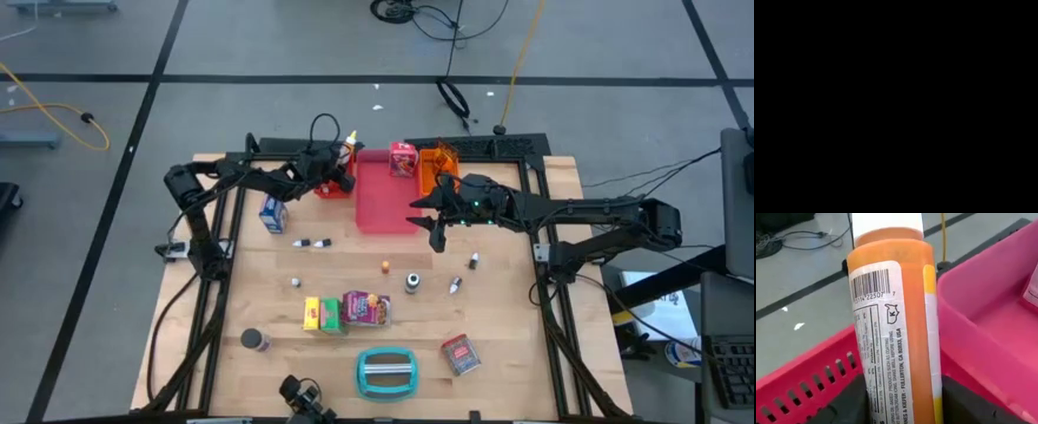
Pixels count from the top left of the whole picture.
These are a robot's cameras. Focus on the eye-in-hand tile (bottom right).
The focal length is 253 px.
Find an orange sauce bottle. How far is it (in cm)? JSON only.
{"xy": [891, 330], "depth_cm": 8.1}
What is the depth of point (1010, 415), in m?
0.07
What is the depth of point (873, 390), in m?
0.09
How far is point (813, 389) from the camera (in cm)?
13.1
